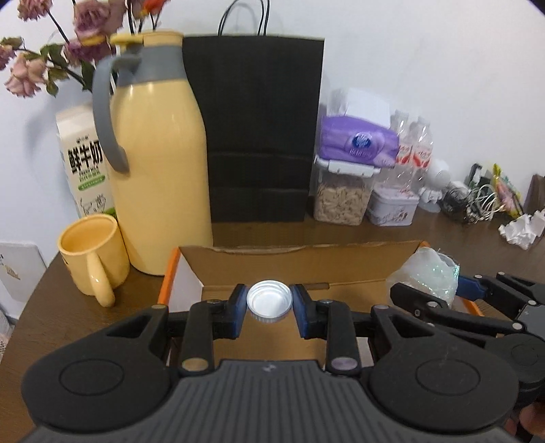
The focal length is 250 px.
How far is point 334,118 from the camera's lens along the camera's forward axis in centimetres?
40.1

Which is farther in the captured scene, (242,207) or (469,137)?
(469,137)

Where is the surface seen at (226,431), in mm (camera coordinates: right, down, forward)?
(-9, 40, 37)

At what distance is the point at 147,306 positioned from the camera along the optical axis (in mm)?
285

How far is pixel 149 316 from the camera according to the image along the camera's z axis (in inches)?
3.37

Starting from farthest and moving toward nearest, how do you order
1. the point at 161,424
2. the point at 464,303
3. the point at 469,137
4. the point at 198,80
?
1. the point at 469,137
2. the point at 198,80
3. the point at 464,303
4. the point at 161,424

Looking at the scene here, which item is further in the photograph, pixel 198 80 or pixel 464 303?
pixel 198 80

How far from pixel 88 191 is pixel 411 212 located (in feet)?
2.018

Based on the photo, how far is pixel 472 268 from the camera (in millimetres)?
379

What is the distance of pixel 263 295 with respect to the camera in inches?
5.38

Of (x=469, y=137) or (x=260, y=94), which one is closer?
(x=260, y=94)

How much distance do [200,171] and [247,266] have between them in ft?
0.441

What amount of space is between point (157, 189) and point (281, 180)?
0.225 metres

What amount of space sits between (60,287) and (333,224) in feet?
1.613

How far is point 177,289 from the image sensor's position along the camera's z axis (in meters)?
0.245

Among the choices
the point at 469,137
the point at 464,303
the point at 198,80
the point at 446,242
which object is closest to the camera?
the point at 464,303

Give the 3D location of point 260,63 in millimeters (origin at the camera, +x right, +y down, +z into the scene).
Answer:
(-16, -249, 329)

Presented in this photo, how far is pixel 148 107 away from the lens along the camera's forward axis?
22.7cm

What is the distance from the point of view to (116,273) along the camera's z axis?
0.961ft

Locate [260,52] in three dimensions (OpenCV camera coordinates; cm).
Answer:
(-1.6, -26.5, 31.9)

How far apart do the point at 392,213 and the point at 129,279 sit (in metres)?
0.480

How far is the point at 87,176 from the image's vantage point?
1.064 feet

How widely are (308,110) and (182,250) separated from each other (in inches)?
11.09
